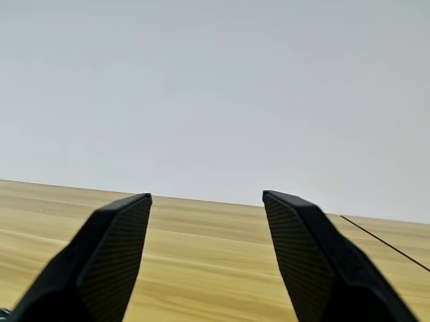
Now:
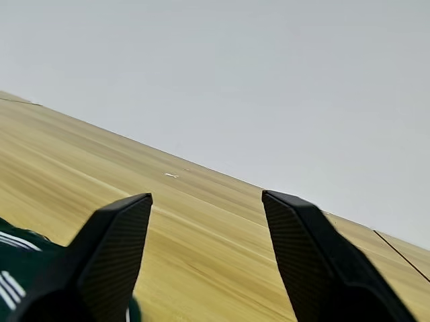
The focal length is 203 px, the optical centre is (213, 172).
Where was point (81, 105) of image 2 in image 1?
[35, 174]
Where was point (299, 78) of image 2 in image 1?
[230, 107]
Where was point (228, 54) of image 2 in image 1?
[165, 99]
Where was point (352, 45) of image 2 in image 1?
[263, 72]
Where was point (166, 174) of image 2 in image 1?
hidden
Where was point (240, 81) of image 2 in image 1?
[181, 119]
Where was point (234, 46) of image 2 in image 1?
[169, 92]
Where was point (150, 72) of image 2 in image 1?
[98, 128]
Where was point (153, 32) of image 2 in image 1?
[93, 94]
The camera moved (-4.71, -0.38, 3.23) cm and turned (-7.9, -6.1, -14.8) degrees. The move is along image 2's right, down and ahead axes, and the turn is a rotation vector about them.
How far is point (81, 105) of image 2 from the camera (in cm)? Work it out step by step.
Same point in image 1: (35, 174)
Lens distortion: small
Corrected for the turn = (35, 174) rotated by (7.9, 6.1, 14.8) degrees = (75, 107)
Shift in x = 75 - 81 = -6 px, too small to triangulate
Depth by eye ~ 72.1 cm
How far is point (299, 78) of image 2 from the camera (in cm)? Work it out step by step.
Same point in image 1: (230, 107)
Lens distortion: small
Corrected for the turn = (230, 107) rotated by (7.9, 6.1, 14.8) degrees = (275, 83)
Shift in x = 275 - 299 = -24 px
Pixels from centre = 275 - 213 = 62 px
Depth = (focal length * move right - pixels from centre * move ahead) / shift = (203 * (-4.71) - 62 * 3.23) / (-24) = (-956.13 - 200.26) / (-24) = -1156.39 / (-24) = 48.2 cm
